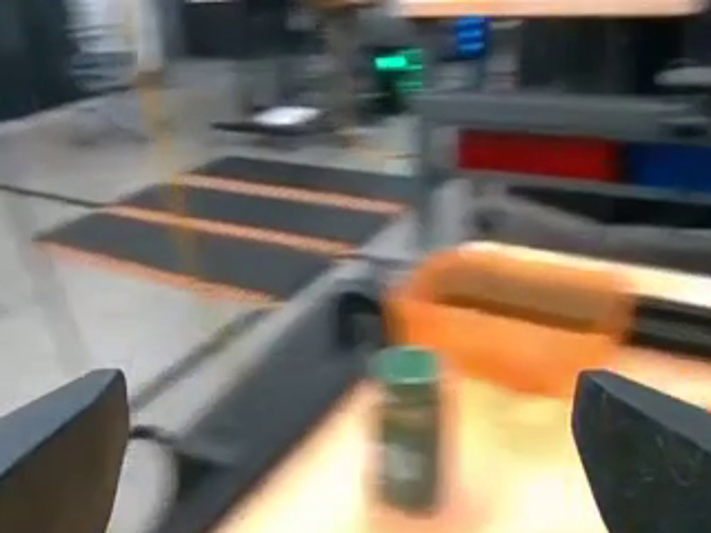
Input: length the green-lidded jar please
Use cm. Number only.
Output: 11.2
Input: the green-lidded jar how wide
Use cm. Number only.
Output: 4.0
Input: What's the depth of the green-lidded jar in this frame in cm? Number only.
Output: 46.2
